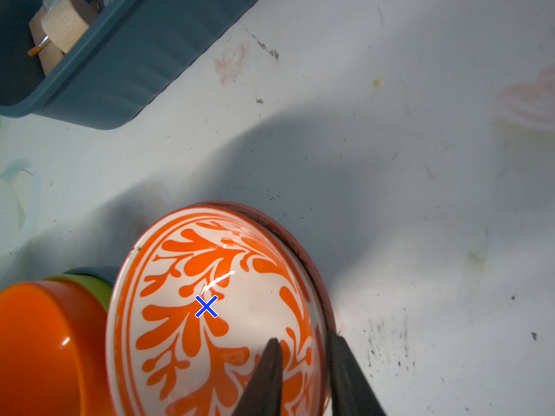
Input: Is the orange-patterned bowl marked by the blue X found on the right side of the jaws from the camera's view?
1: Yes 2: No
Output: 2
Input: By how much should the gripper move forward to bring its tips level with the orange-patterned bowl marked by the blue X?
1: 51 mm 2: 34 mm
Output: 2
